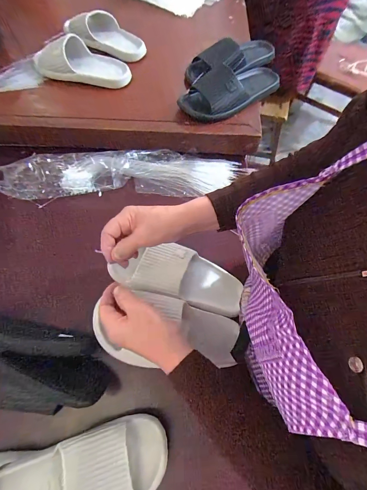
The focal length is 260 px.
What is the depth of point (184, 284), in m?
0.43
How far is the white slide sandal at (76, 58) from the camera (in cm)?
65.7
